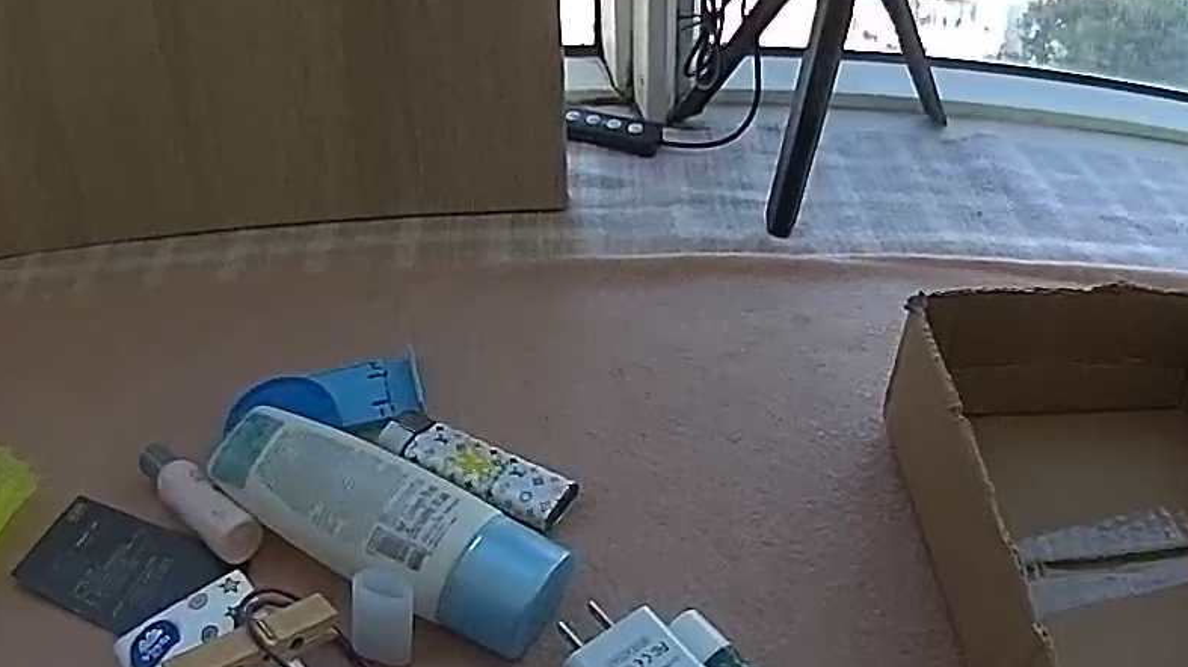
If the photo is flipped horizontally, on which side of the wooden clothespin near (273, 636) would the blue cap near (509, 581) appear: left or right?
left

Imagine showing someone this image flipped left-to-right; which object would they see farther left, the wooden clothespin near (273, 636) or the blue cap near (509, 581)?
the blue cap

